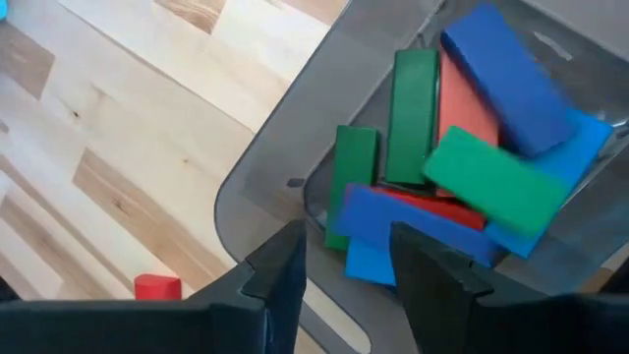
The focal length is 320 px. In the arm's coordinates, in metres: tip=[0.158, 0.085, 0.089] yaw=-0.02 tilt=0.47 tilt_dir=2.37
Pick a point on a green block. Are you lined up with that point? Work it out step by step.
Green block: at (503, 187)
Spot straight below the gripper: (380, 209)
Offset right in the image ~ 0.059 m
Offset up in the image ~ 0.013 m
Image right, in the arm's axes = (cos(yaw), sin(yaw)) = (cos(-0.02), sin(-0.02)) = (1.000, -0.020)
Image up, in the arm's axes = (-sin(yaw), cos(yaw)) = (0.020, 1.000)
Move = offset right * image right + offset up * image up = 0.059 * (1.000, -0.020) + 0.013 * (0.020, 1.000) = (0.059, 0.012) m
Goal = tip + move = (0.158, 0.085) + (0.059, 0.012) = (0.217, 0.097) m
Distance to move = sqrt(0.059**2 + 0.012**2) = 0.060 m
Lined up (within 0.02 m)? 0.060 >= 0.02, so no
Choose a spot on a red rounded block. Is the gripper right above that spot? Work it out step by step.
Red rounded block: at (155, 286)
Spot straight below the gripper: (380, 209)
Offset right in the image ~ -0.172 m
Offset up in the image ~ -0.069 m
Image right, in the arm's axes = (cos(yaw), sin(yaw)) = (cos(-0.02), sin(-0.02)) = (1.000, -0.020)
Image up, in the arm's axes = (-sin(yaw), cos(yaw)) = (0.020, 1.000)
Move = offset right * image right + offset up * image up = -0.172 * (1.000, -0.020) + (-0.069) * (0.020, 1.000) = (-0.173, -0.066) m
Goal = tip + move = (0.158, 0.085) + (-0.173, -0.066) = (-0.015, 0.019) m
Distance to move = sqrt((-0.173)**2 + (-0.066)**2) = 0.185 m
Lined up (within 0.02 m)? 0.185 >= 0.02, so no
